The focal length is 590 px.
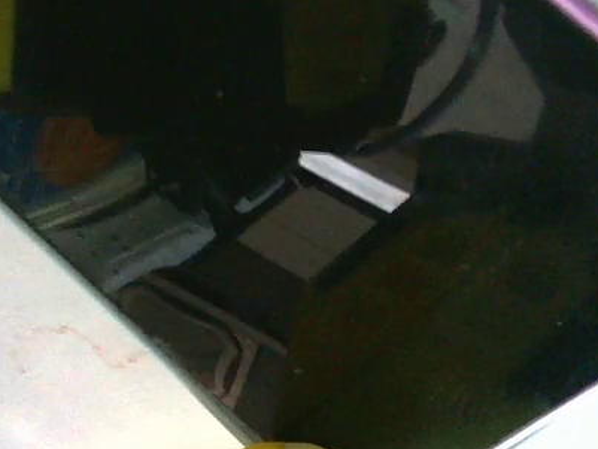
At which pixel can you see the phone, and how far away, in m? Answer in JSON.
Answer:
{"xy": [524, 248], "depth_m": 0.072}

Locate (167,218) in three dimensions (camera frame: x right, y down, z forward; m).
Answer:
(-0.019, -0.001, 0.083)

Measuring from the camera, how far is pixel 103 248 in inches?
3.44

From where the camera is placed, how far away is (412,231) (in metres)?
0.075

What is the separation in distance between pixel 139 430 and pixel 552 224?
0.075m

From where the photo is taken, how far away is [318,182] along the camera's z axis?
75mm

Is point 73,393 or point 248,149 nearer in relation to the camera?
point 248,149

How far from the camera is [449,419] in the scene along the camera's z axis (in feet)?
0.273

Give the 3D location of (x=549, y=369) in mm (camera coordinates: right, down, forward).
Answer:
(34, 19, 78)

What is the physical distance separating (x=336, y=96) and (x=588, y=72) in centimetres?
2.7

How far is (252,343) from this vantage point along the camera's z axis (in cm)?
8.7

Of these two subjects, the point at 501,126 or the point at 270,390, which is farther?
the point at 270,390

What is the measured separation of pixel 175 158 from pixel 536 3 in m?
0.046

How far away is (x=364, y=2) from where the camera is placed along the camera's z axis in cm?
6.6

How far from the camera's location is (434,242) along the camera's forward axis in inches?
2.94

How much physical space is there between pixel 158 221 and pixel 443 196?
39 mm

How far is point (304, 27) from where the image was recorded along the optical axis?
2.69 inches
